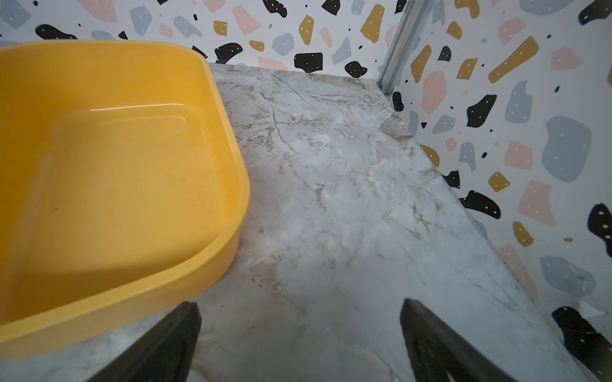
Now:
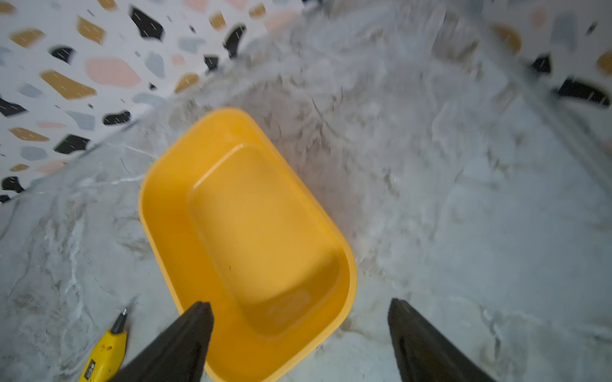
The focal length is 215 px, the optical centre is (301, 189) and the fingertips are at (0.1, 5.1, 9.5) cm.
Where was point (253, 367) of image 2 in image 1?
out of view
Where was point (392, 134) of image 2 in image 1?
[335, 161]
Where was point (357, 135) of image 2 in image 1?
[303, 149]
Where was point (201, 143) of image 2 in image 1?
[134, 67]
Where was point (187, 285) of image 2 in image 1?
out of view
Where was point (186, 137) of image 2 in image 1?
[117, 43]
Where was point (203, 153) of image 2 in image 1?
[130, 81]
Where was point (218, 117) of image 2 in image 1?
[172, 50]
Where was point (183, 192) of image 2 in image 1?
[69, 107]
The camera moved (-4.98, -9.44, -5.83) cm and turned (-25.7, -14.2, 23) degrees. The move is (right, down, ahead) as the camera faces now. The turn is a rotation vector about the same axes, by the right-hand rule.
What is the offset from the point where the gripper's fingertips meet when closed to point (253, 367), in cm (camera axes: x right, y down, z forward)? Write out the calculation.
Match in image 1: out of view, so can't triangulate
Depth ≈ 19.4 cm
Right of the camera ≈ -4.4 cm
Down from the camera ≈ 15.0 cm
Offset = (right, down, depth) - fingertips = (-4.4, 15.0, 19.4) - (0.1, 5.1, 9.5) = (-4.5, 9.9, 9.9) cm
If I closed now, would that point be between the fingertips? no
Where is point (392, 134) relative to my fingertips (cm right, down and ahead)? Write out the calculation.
Match in image 1: (335, 161)
Lens distortion: small
Corrected for the turn = (335, 161) rotated by (25.7, 14.2, -23) degrees = (365, 16)
Shift in y = 16 - 134 = -118 px
Pixels from centre = 16 - 189 = -173 px
Depth = (focal length · move down - pixels from centre · move ahead) / shift = (215 · (-9.44) - (-173) · (-5.83)) / (-118) = (-2029.6 - 1008.59) / (-118) = -3038.19 / (-118) = 25.7 cm
Right of the camera ≈ 11.0 cm
Down from the camera ≈ -6.2 cm
Offset = (right, down, depth) - fingertips = (11.0, -6.2, 25.7) - (0.1, 5.1, 9.5) = (10.9, -11.3, 16.2) cm
If I closed now, would that point be between the fingertips? no
